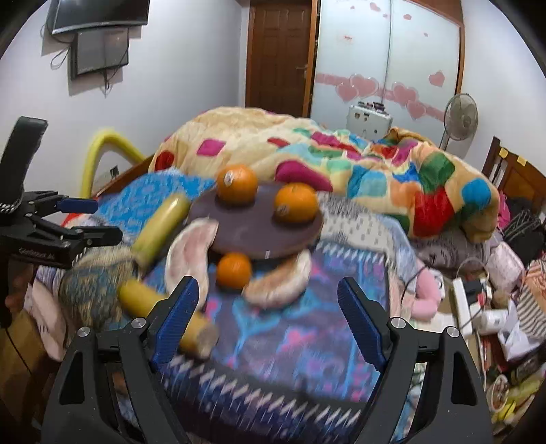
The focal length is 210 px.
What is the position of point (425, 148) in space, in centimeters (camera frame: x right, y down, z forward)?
(58.2, -28.9, 57.5)

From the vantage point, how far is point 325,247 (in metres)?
0.276

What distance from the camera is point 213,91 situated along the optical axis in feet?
6.348

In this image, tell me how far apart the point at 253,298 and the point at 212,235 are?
0.272ft

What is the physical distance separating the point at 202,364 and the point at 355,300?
0.458 ft

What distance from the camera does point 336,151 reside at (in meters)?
0.701

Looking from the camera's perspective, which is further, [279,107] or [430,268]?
[279,107]

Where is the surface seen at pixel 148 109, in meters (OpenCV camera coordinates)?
(-0.884, -0.871, 1.213)

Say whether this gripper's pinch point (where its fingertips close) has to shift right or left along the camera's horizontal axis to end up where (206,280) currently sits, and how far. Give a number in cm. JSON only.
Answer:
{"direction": "left", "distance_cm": 6.0}

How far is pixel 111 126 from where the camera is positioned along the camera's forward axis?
966 mm

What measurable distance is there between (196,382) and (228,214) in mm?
236

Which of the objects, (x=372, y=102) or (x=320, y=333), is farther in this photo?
(x=372, y=102)

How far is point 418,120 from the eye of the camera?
4.735 ft

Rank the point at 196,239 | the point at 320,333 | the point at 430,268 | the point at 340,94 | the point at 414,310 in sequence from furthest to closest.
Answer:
the point at 340,94 > the point at 430,268 > the point at 414,310 > the point at 196,239 > the point at 320,333

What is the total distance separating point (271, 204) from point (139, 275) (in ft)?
0.735

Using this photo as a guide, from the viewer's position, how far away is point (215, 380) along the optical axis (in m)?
0.136

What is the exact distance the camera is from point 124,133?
1.093 m

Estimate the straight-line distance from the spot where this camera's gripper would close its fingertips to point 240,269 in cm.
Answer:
8.1

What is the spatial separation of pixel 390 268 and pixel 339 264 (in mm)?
76

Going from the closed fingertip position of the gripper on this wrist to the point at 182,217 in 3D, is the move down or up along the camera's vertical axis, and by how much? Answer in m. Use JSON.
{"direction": "up", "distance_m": 0.049}

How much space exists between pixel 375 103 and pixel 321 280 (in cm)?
181.3

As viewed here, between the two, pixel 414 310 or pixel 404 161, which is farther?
pixel 404 161

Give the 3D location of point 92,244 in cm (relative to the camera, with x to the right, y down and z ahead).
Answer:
(-14.9, 1.5, 13.5)

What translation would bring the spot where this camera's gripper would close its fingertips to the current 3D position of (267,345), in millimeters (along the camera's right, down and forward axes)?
(-1, 70, 39)

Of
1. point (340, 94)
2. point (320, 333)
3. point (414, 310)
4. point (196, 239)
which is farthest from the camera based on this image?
point (340, 94)

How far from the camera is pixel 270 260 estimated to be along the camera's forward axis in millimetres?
252

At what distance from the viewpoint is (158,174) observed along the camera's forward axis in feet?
1.445
